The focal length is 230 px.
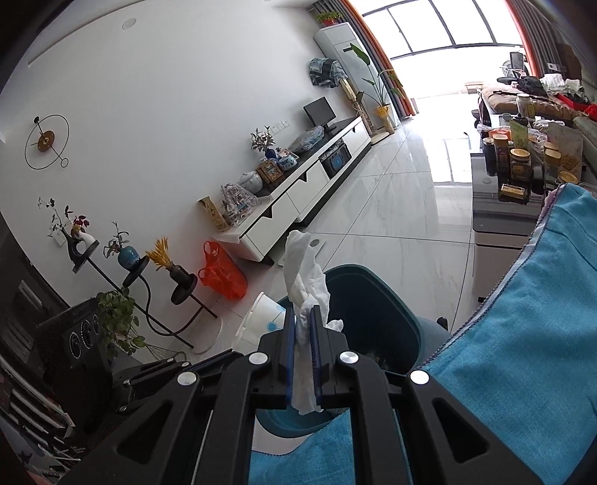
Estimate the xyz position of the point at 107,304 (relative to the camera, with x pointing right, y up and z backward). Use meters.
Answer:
(-1.110, -0.266, -0.951)

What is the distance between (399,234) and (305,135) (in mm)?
1410

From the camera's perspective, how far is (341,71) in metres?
2.032

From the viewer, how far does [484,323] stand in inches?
4.68

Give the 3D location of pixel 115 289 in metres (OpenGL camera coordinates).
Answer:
(-1.122, -0.185, -1.047)

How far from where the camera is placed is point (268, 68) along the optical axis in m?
1.704

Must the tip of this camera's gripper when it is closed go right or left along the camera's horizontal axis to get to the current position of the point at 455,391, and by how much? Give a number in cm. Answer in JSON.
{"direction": "right", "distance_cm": 9.4}

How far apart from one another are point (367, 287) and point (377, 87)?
312.8 centimetres

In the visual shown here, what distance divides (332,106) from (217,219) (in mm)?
2051

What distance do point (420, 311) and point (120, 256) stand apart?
1.547m

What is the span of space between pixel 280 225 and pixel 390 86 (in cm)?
264.7

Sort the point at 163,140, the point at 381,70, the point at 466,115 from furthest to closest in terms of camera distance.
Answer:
the point at 381,70
the point at 466,115
the point at 163,140

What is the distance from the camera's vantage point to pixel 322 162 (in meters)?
1.828

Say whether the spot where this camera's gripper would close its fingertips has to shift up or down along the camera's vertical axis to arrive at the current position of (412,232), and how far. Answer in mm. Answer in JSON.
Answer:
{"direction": "up", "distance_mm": 186}

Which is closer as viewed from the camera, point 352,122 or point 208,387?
point 208,387

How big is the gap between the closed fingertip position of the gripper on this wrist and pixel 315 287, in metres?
0.022

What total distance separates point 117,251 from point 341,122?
2.516 meters

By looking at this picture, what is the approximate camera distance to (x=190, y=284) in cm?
134.3

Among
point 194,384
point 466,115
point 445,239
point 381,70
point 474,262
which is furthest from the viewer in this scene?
point 381,70

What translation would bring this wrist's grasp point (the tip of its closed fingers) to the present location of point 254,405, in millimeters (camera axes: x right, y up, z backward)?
(-16, -12, 66)

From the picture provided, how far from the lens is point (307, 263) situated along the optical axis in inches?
5.16

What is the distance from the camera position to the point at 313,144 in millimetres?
1967

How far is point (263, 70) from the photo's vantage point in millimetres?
1677

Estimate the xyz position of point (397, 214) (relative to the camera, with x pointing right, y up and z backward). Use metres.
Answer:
(0.630, 0.285, -1.373)

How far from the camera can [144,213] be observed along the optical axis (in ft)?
4.129

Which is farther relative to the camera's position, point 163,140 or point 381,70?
point 381,70
